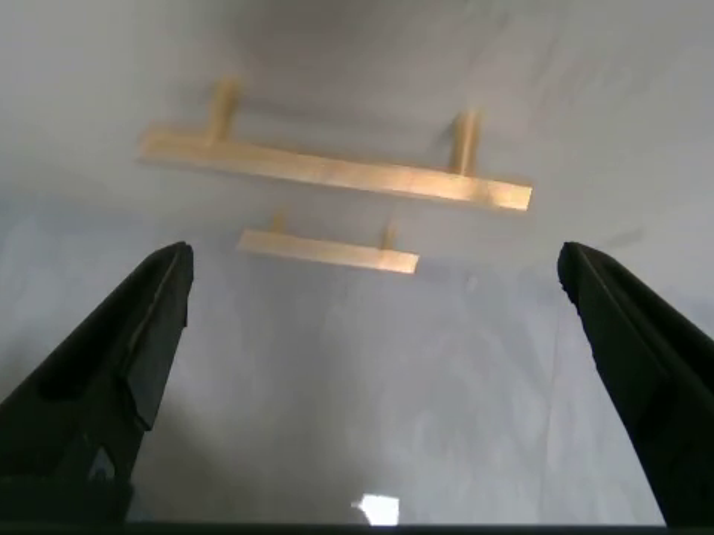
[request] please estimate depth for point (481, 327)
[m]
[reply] 0.596
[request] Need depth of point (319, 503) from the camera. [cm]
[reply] 58.6
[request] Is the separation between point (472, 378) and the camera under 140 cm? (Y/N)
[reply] Y
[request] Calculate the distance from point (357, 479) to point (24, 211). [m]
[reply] 0.526
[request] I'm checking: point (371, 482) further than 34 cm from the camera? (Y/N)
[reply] Y
